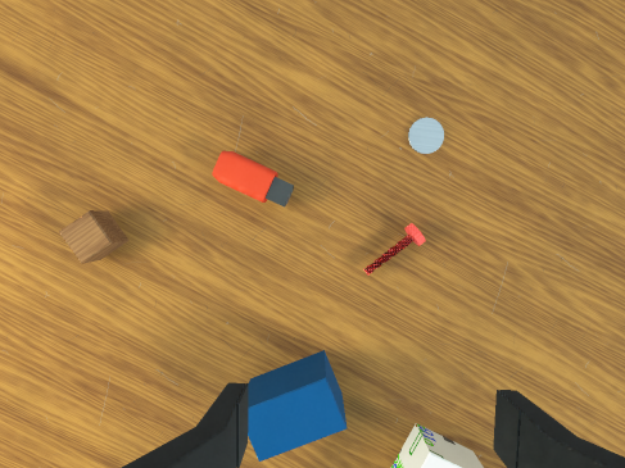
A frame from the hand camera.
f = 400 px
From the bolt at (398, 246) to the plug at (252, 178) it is 9.9 cm.
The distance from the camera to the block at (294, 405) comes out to 21.8 cm.
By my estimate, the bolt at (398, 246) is 25.0 cm from the camera.
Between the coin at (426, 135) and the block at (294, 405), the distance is 18.1 cm.
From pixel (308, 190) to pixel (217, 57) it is 10.0 cm.
